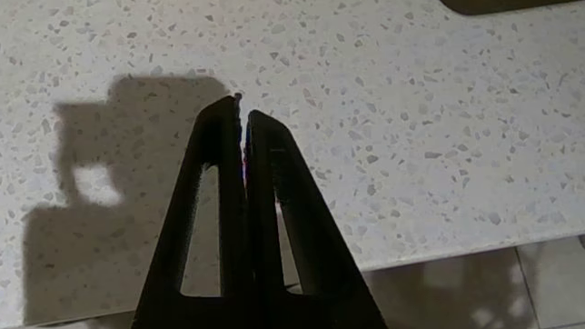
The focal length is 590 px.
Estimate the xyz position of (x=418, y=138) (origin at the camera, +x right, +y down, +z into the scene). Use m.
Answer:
(0.052, -0.011, 0.264)

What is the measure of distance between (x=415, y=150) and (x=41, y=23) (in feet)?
0.561

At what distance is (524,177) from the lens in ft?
0.884

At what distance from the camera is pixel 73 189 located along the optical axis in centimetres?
23.2

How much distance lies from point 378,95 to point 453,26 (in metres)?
0.050

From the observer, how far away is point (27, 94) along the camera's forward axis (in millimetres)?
236

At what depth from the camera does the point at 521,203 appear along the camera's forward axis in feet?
0.874

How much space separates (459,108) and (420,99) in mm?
17

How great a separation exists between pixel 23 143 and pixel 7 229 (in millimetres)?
36

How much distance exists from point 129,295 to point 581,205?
0.191m

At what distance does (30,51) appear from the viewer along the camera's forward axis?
0.240 metres

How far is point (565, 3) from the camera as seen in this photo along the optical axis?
29.3 centimetres

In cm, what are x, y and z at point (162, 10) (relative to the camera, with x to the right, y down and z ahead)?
(-5.8, -6.9, 25.6)

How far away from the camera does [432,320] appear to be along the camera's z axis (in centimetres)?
103.7

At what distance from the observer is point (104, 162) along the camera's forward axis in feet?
0.777

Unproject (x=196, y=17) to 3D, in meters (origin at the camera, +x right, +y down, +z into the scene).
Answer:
(-0.043, -0.065, 0.258)

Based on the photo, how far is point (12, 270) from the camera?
22.0cm

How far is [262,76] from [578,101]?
13.8cm
